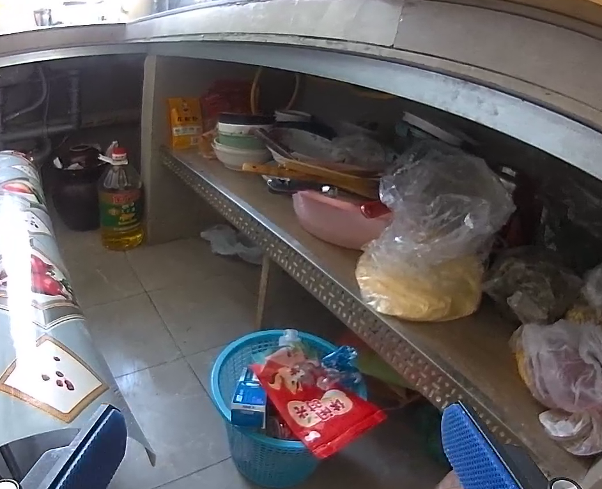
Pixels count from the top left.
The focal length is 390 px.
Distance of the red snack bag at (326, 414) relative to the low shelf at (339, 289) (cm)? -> 19.2cm
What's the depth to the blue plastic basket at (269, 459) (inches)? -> 21.3in
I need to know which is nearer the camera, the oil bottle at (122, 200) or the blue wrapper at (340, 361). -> The blue wrapper
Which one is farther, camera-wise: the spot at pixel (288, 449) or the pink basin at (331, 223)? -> The pink basin at (331, 223)
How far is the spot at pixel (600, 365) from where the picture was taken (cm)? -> 35.3cm
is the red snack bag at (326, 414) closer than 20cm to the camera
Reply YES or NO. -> NO
